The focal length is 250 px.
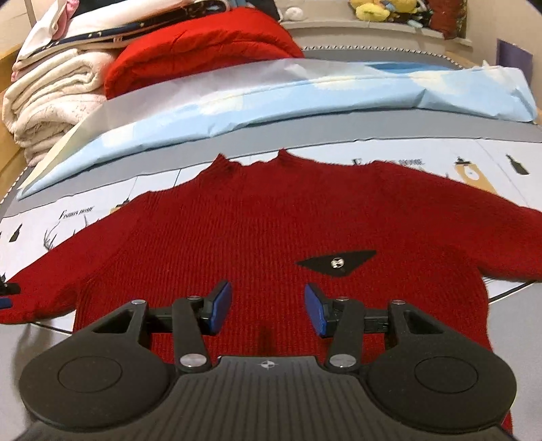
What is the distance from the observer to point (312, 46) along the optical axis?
916mm

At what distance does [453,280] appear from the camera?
0.696 ft

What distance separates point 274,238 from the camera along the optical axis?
0.297m

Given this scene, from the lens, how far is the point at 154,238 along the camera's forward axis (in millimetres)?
328

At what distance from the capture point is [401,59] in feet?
2.484

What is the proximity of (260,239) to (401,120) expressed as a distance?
1.289 feet

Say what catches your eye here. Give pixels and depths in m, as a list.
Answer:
- light blue sheet (305, 98): 0.521 m
- red quilt (203, 44): 0.505 m
- small dark red knitted sweater (271, 221): 0.315 m

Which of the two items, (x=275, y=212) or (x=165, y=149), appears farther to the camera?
(x=165, y=149)

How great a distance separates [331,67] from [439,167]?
0.444 meters

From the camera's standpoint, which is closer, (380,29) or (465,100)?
(465,100)

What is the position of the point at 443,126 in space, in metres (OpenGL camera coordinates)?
(0.365, 0.210, -0.411)

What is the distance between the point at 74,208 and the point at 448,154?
0.749 meters

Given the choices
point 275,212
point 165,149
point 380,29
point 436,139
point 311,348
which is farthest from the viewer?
point 380,29

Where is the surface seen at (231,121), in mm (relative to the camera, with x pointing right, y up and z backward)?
(-83, 230, -519)

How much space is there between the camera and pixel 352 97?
19.52 inches

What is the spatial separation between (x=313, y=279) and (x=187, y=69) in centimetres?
62.1

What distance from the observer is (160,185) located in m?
0.419

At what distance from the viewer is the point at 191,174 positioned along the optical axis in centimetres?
42.2
